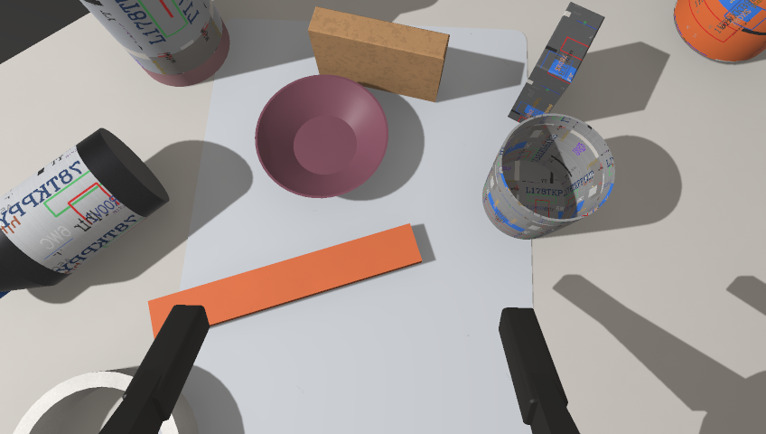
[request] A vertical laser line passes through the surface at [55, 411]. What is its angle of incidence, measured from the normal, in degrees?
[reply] 90
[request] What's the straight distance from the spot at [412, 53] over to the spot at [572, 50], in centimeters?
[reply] 8.7
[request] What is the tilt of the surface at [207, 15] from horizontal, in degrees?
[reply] 90
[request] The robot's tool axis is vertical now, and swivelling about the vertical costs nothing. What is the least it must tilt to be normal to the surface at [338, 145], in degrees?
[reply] 0
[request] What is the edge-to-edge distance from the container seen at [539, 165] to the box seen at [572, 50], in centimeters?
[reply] 1.8
